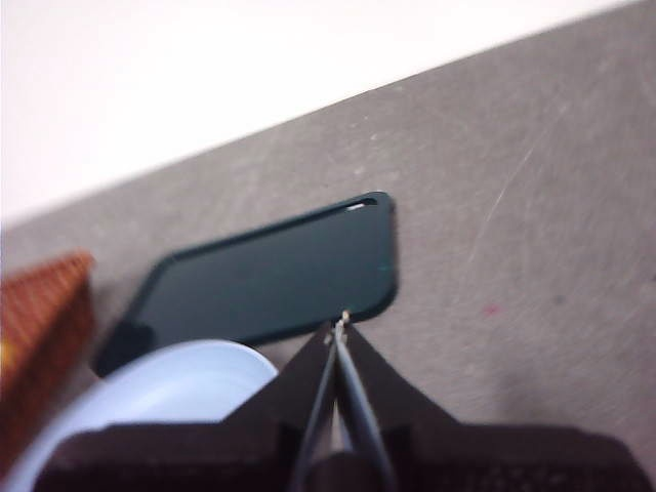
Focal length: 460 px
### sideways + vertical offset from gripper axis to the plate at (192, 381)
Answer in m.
0.105 metres to the left and 0.143 metres down

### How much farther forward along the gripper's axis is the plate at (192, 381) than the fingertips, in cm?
17.4 centimetres

